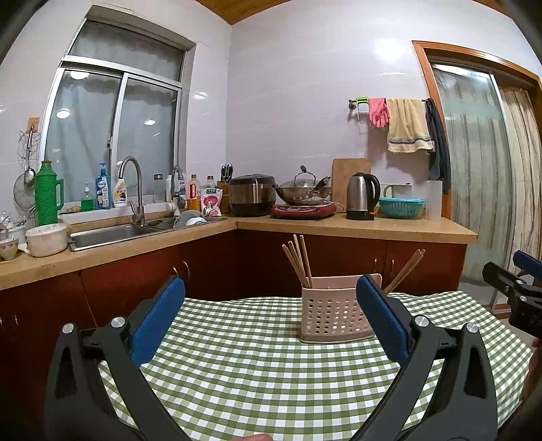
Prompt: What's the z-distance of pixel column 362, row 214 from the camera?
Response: 93.6 centimetres

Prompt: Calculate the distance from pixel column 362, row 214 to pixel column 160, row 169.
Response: 140.5 centimetres

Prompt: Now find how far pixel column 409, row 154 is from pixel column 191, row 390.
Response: 147.6 centimetres

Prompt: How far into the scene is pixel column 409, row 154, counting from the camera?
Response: 105.9 centimetres

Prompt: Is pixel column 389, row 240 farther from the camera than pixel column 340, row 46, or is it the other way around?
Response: Pixel column 340, row 46

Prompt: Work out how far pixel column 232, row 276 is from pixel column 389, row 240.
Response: 76.7 centimetres

